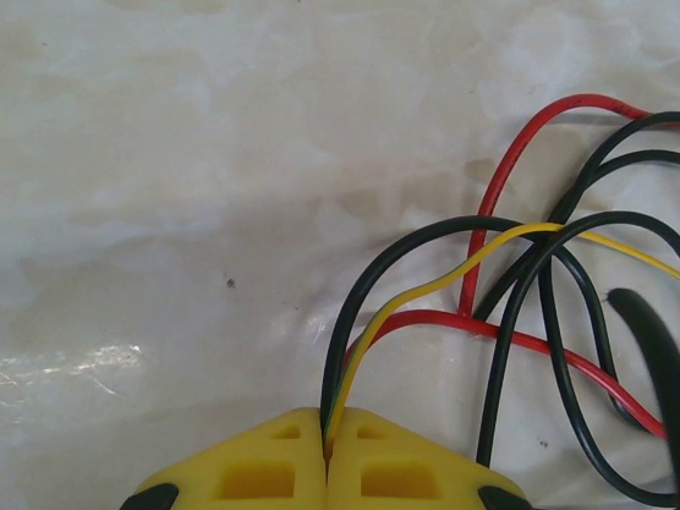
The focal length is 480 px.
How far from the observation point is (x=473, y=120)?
0.426ft

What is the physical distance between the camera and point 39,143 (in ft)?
0.327

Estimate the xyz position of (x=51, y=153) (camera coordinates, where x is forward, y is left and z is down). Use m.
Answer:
(0.100, 0.062, -0.022)

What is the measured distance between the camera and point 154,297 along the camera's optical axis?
0.102 metres

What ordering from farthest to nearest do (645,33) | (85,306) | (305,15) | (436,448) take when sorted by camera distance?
(645,33)
(305,15)
(85,306)
(436,448)

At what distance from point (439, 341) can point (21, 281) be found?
0.093m

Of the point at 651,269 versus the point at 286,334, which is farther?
the point at 651,269

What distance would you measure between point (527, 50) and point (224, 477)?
134 millimetres

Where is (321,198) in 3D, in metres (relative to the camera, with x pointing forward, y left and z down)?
(0.115, 0.005, -0.013)

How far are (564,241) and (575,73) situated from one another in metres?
0.055

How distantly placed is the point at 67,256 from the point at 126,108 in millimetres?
35

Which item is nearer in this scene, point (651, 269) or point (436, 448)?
point (436, 448)

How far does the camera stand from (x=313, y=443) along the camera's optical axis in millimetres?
76

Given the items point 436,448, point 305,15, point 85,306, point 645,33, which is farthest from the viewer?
point 645,33

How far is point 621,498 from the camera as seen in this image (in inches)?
4.93

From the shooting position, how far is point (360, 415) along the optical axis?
88 mm

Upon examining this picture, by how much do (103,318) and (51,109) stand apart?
0.047 m

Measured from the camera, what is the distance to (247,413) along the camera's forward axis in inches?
4.07

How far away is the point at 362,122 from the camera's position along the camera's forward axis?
121 mm

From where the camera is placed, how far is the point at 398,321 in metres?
0.113

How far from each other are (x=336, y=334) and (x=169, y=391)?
38 millimetres

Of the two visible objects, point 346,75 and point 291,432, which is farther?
point 346,75

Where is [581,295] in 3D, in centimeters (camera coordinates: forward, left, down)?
(13.1, -6.5, 1.1)
